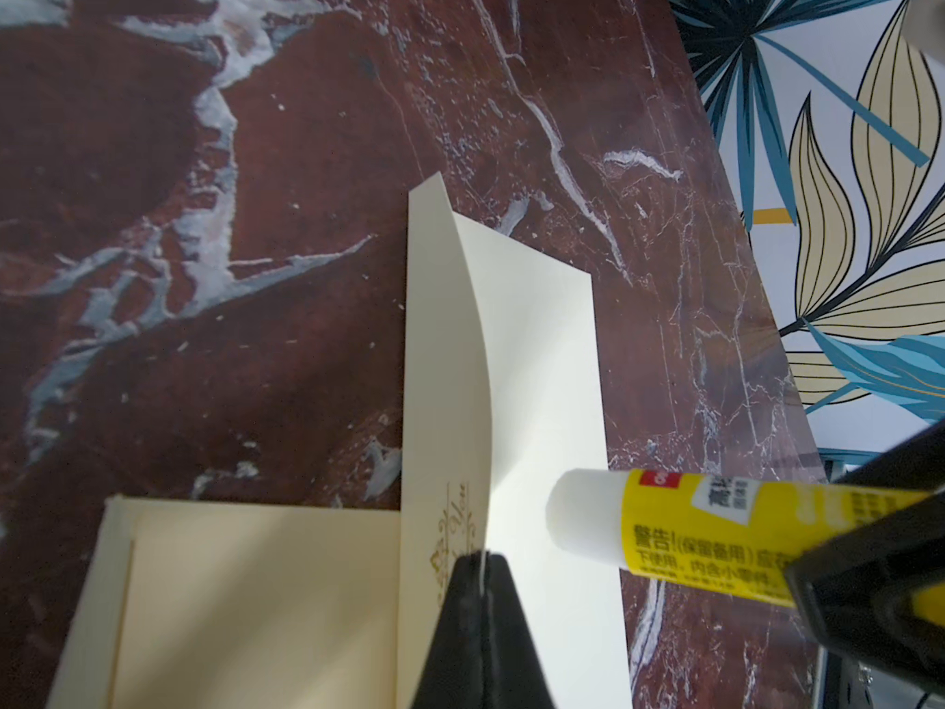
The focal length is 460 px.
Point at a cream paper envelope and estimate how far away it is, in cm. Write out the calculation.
Position in the image: (236, 617)
Endpoints: (76, 610), (395, 620)
Size in pixels = sqrt((395 - 76)^2 + (620 - 610)^2) = 319 px
Physical size ≈ 7.1 cm
Depth = focal length * physical size / size in pixels = 460 * 7.1 / 319 = 10.2 cm
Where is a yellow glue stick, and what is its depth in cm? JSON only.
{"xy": [706, 532], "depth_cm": 10.6}
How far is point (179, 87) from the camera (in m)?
0.119
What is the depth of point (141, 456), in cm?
9.8
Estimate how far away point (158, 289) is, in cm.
10.6
